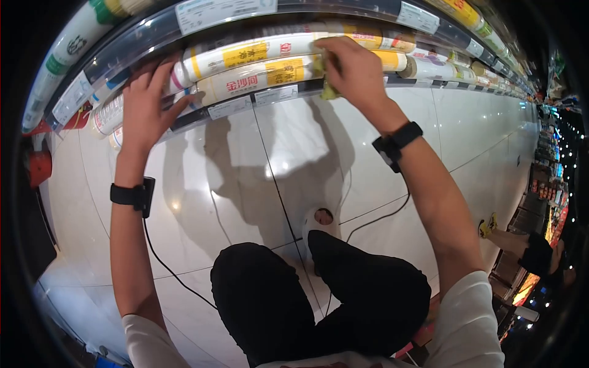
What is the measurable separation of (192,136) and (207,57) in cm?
33.5

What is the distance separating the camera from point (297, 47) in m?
0.251

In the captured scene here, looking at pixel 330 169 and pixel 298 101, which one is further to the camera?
pixel 330 169

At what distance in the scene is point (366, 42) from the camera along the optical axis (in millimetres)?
282

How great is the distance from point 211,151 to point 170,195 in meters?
0.206

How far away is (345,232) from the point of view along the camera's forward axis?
0.701 meters

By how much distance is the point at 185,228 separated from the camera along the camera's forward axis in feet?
1.763

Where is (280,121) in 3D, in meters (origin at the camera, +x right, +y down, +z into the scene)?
(-0.068, -0.199, 0.550)

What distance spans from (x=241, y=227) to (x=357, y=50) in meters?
0.574

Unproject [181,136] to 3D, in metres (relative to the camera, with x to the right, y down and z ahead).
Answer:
(-0.370, -0.153, 0.472)

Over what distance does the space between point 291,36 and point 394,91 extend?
605mm

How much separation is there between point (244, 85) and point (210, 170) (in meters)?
0.321

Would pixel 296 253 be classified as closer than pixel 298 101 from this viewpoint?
No

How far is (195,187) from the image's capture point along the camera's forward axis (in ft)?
1.710

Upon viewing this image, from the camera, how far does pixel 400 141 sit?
222 millimetres

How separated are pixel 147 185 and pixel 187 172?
0.304 m

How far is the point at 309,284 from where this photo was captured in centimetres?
71.1

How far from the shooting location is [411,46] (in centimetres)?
28.9

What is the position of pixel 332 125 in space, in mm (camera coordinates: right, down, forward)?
(96, -200, 588)

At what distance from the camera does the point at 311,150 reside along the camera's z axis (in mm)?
588
